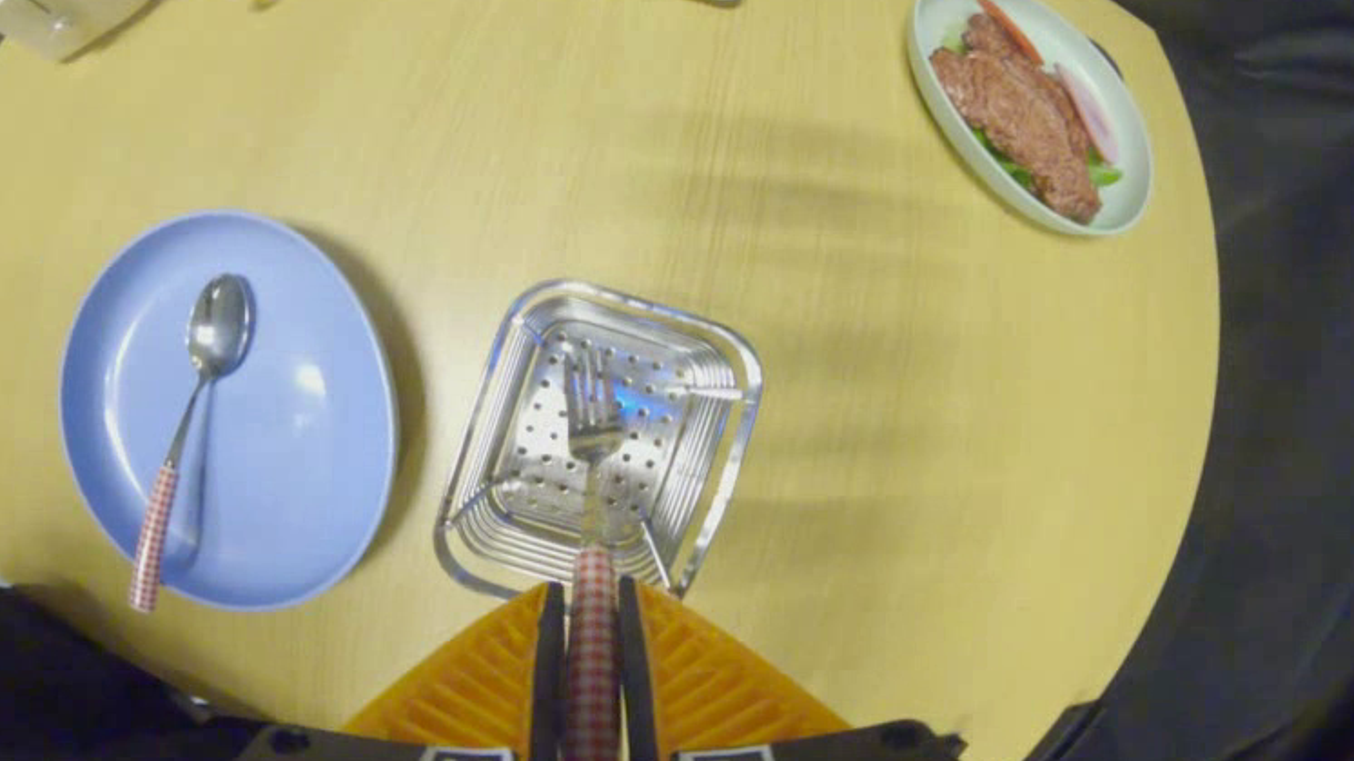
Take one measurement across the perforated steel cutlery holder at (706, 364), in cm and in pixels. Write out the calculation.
Real size ~ 12.3 cm
Edge pixels: (473, 410), (731, 491)
Apparent size = sqrt((731 - 473)**2 + (491 - 410)**2) = 270 px
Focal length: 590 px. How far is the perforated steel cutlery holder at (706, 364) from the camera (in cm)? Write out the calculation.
Distance = focal length * real size / apparent size = 590 * 12.3 / 270 = 26.9 cm
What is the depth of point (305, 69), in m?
0.270
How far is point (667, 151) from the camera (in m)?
0.274
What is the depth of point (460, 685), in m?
0.091
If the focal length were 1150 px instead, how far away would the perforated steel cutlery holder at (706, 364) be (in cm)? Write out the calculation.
Distance = focal length * real size / apparent size = 1150 * 12.3 / 270 = 52.4 cm
